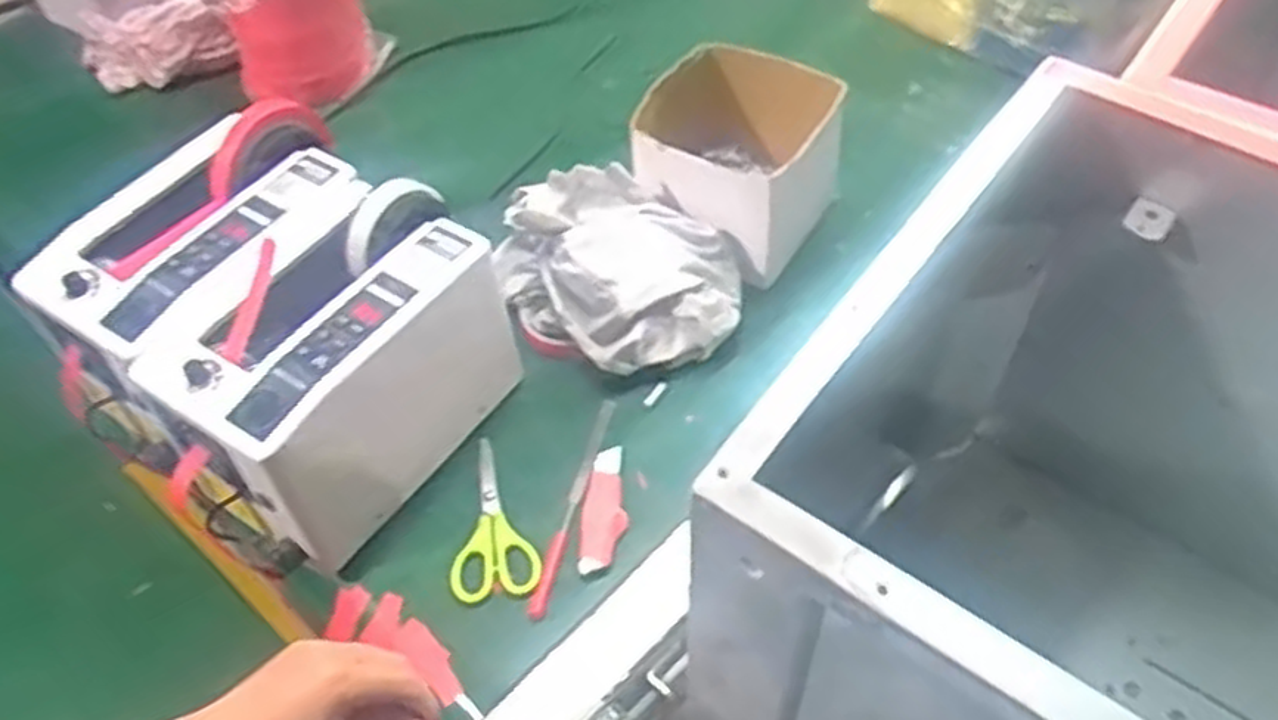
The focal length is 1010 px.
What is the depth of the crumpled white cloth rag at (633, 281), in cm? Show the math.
Edges: (495, 270), (740, 270)
True size ≈ 19.1 cm
Size in the image = 740 − 495 = 245 px
Distance from the camera = focal length × true size / size in the image = 1010 × 19.1 / 245 = 78.7 cm
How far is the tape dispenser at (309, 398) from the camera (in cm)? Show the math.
Edges: (235, 469), (487, 238)
True size ≈ 23.8 cm
Size in the image = √((487 − 235)² + (469 − 238)²) = 342 px
Distance from the camera = focal length × true size / size in the image = 1010 × 23.8 / 342 = 70.3 cm
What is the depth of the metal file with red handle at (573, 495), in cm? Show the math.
Edges: (608, 399), (532, 620)
True size ≈ 16.4 cm
Size in the image = √((608 − 532)² + (620 − 399)²) = 234 px
Distance from the camera = focal length × true size / size in the image = 1010 × 16.4 / 234 = 70.8 cm
